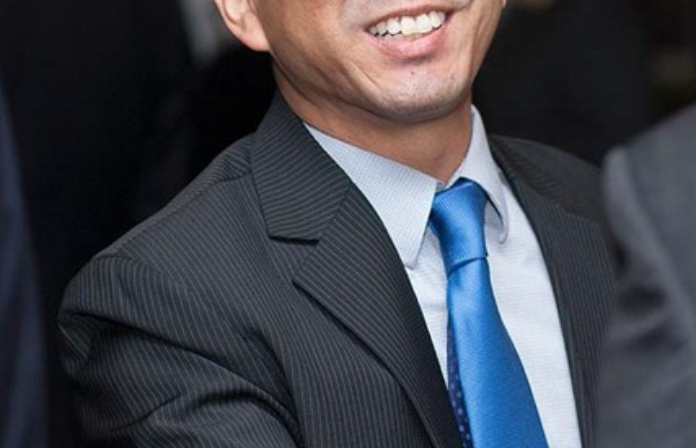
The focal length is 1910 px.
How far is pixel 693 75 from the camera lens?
26.9ft

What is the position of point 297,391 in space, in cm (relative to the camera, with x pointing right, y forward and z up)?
(-5, 176, -15)

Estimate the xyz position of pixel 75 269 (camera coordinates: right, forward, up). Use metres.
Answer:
(-0.48, 3.36, -0.08)

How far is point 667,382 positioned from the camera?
1.14 meters

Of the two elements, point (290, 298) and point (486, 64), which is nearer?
point (290, 298)

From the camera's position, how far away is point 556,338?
76.3 inches

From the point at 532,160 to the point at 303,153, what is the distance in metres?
0.31

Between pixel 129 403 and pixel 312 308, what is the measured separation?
0.63 ft

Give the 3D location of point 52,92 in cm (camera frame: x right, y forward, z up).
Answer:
(-52, 333, 23)

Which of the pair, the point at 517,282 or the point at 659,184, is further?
the point at 517,282

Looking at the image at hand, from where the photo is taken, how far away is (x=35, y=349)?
129cm

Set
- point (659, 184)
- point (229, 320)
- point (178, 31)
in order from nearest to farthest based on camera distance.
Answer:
point (659, 184)
point (229, 320)
point (178, 31)

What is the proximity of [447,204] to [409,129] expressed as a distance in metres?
0.09

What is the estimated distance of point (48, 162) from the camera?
10.9ft

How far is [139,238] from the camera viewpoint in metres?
1.84

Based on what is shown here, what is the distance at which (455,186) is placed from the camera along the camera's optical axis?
193 centimetres

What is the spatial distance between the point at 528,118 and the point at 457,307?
80.2 inches

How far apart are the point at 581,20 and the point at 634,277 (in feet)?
9.24

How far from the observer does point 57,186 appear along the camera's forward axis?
3345 mm

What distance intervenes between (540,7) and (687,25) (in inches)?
187

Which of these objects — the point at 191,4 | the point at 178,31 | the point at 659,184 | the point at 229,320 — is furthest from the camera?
the point at 191,4

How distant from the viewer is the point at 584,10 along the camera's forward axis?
12.9 feet

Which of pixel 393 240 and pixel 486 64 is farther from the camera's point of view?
pixel 486 64
